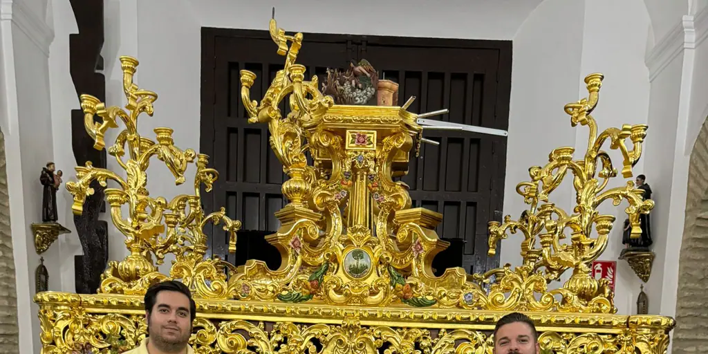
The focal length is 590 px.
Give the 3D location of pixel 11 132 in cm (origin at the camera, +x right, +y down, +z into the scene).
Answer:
(-176, -23, 304)

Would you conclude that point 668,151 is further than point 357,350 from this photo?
Yes

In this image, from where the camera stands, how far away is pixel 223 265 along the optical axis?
268cm

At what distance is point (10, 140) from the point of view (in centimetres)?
303

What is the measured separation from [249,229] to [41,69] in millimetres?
1734

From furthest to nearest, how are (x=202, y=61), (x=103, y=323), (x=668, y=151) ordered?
(x=202, y=61) > (x=668, y=151) > (x=103, y=323)

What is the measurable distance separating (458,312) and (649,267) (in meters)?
1.73

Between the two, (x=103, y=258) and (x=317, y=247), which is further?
(x=103, y=258)

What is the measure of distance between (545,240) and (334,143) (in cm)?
94

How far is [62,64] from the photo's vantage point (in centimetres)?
357

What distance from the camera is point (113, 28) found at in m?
3.84

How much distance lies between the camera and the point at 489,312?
225 cm

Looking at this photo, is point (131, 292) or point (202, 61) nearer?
point (131, 292)

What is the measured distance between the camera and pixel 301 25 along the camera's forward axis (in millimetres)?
4473

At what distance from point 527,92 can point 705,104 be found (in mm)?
1430

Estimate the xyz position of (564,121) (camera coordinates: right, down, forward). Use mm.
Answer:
(1437, -380, 4051)

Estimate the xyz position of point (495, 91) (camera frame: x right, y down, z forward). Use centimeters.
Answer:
(107, -64, 447)

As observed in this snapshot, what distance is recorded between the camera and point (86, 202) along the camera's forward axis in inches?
136

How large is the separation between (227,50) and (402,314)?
287 cm

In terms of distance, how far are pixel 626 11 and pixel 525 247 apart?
213 centimetres

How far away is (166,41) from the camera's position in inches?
165

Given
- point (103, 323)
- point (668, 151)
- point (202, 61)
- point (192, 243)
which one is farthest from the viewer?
point (202, 61)

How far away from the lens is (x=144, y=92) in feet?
7.82
